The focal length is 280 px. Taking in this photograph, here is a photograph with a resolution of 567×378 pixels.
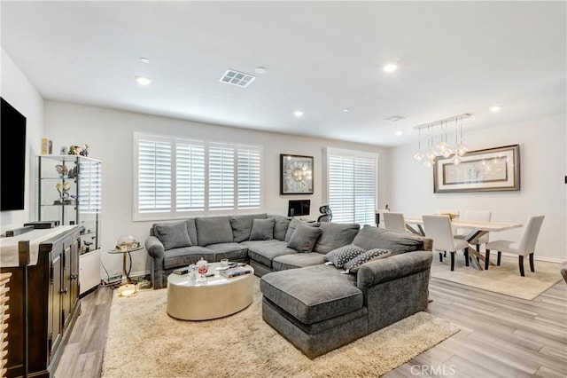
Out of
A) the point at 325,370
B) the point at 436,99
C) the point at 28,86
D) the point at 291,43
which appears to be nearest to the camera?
the point at 325,370

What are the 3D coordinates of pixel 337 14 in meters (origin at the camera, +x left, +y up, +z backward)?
(-0.42, 1.35, -2.15)

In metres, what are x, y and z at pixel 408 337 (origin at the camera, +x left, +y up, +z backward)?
(-1.14, -1.35, -2.52)

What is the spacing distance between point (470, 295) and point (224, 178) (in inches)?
171

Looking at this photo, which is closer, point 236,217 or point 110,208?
point 110,208

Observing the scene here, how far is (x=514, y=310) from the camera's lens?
3115 mm

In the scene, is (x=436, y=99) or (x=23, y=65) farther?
(x=436, y=99)

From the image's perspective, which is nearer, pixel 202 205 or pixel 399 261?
pixel 399 261

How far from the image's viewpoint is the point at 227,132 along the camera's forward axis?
5.53 metres

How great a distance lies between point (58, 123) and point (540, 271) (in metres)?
7.92

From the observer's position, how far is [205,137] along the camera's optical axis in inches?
208

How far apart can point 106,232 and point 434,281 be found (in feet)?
16.7

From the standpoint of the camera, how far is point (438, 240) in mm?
4727

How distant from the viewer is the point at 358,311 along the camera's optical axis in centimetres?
246

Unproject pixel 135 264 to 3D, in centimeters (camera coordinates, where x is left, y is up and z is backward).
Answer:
(243, -124, -454)

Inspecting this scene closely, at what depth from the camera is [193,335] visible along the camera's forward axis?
8.56 ft

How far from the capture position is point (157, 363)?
218 cm

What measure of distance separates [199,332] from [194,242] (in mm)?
2083

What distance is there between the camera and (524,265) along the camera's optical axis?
4.96 m

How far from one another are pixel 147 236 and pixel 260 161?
101 inches

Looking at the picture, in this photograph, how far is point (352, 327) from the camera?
241 cm

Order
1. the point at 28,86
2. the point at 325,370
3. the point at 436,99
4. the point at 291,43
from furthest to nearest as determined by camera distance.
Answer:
the point at 436,99 → the point at 28,86 → the point at 291,43 → the point at 325,370

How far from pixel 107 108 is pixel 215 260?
2922mm
